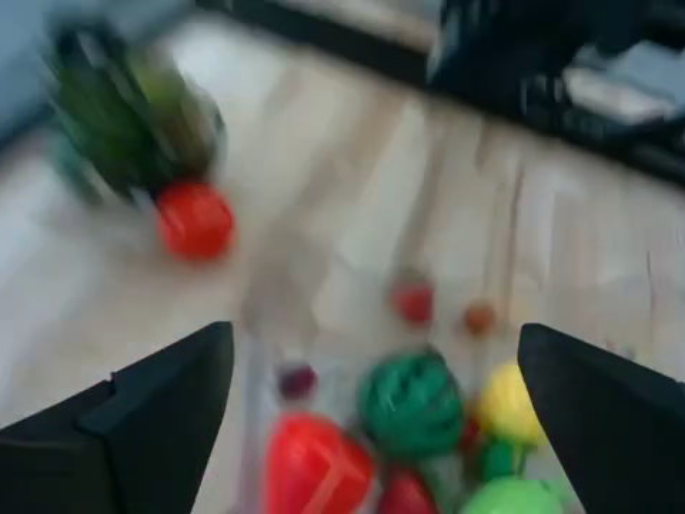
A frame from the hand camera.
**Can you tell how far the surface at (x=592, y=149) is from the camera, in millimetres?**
516 mm

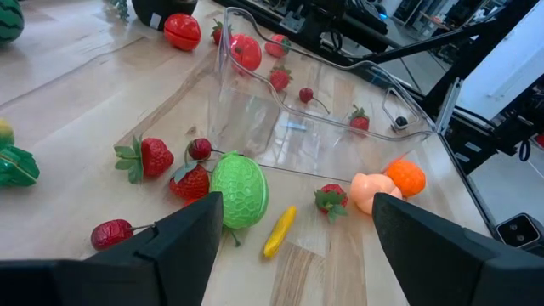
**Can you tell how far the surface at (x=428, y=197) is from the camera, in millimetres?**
329 mm

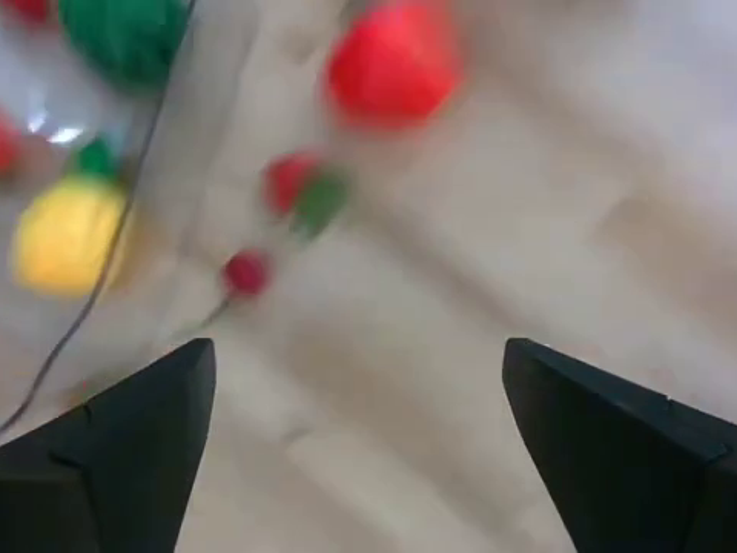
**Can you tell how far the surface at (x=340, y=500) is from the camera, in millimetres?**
251 mm

